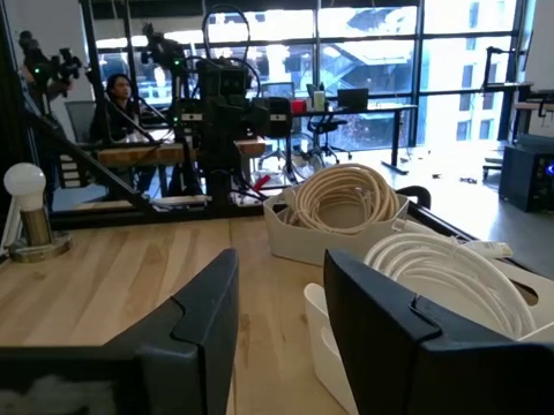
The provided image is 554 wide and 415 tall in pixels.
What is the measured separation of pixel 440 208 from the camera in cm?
336.5

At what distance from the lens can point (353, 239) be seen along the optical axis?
1.639 ft

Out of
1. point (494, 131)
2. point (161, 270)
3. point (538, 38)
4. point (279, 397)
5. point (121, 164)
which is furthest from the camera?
point (494, 131)

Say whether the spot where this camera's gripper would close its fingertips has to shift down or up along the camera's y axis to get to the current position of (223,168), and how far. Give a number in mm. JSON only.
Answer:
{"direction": "up", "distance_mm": 94}

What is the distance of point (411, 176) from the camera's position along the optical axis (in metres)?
3.93

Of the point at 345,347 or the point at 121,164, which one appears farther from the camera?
the point at 121,164

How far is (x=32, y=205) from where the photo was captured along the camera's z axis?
578 millimetres

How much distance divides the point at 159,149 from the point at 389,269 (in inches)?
59.89

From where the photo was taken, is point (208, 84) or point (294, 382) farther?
point (208, 84)

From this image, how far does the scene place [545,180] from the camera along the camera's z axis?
3.12 metres

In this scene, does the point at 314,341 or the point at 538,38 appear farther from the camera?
the point at 538,38

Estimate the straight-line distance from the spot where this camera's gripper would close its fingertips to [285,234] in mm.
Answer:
440

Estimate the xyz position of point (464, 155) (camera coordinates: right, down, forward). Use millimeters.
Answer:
(2168, -610, 4472)

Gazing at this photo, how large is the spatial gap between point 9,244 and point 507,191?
3731mm

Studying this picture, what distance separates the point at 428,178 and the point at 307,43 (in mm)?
1924

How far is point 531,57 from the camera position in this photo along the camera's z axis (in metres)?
4.00

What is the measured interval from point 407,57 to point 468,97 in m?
0.85

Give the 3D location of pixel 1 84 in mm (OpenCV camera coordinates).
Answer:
(-473, -211, 612)

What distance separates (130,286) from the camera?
1.622 ft

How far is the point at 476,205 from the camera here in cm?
337.5

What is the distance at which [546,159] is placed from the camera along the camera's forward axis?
308.2cm

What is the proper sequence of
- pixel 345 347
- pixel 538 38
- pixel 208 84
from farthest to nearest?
pixel 538 38
pixel 208 84
pixel 345 347

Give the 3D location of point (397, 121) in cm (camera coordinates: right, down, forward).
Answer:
(133.7, -95.8, 426.2)

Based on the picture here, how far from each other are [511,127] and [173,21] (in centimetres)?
355.5

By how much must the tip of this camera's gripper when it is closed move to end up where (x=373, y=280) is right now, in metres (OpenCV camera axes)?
(0.018, -0.001, -0.022)

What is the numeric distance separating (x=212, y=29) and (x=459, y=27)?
8.863 ft

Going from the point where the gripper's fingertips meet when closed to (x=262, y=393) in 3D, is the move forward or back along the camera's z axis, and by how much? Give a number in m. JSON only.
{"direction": "forward", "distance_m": 0.208}
